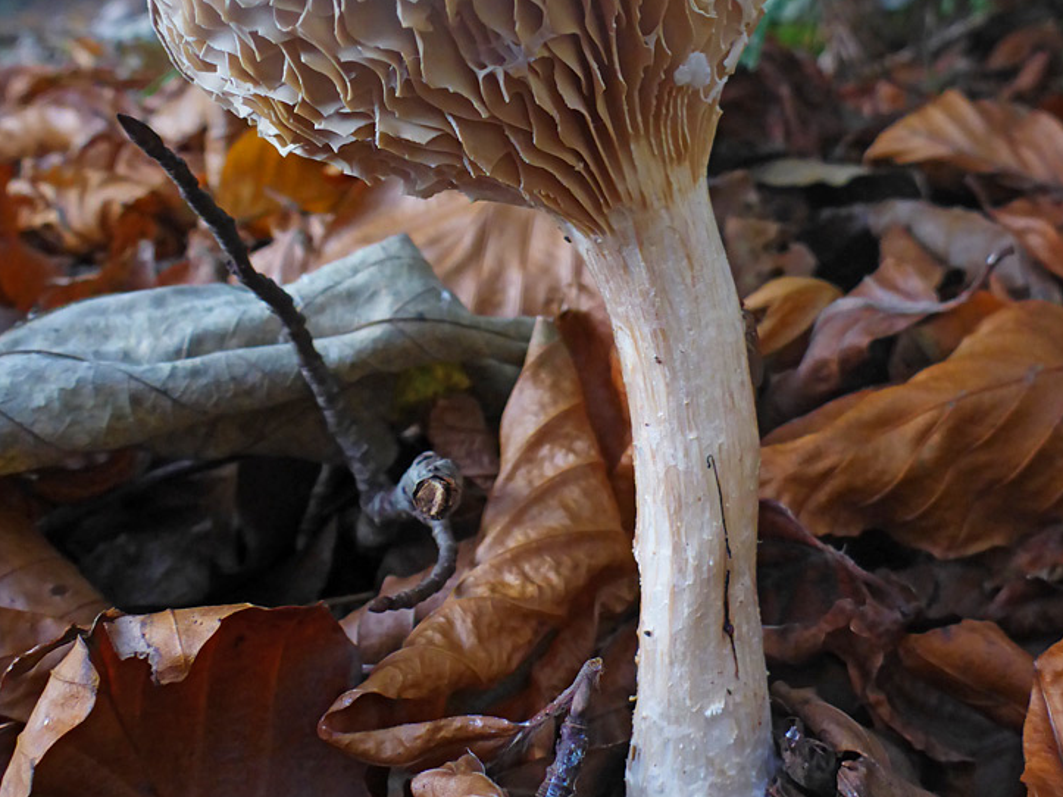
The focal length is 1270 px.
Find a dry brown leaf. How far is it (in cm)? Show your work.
Position in the image: (507, 584)
Endpoints: (409, 762), (581, 390)
Apparent size = √((581 − 409)² + (762 − 390)²) = 410 px
Physical size ≈ 4.1 cm
Distance = focal length × physical size ÷ apparent size = 1270 × 4.1 ÷ 410 = 12.7 cm
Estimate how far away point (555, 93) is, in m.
0.107
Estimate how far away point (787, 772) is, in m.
0.119
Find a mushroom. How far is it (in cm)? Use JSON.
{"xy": [560, 52], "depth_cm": 10.2}
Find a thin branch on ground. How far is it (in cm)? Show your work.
Position in the image: (272, 303)
Endpoints: (140, 119), (384, 484)
Apparent size = √((384 − 140)² + (484 − 119)²) = 439 px
Physical size ≈ 4.4 cm
Distance = focal length × physical size ÷ apparent size = 1270 × 4.4 ÷ 439 = 12.7 cm
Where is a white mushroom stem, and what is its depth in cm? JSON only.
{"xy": [693, 594], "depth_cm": 11.4}
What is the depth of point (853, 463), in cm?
13.7
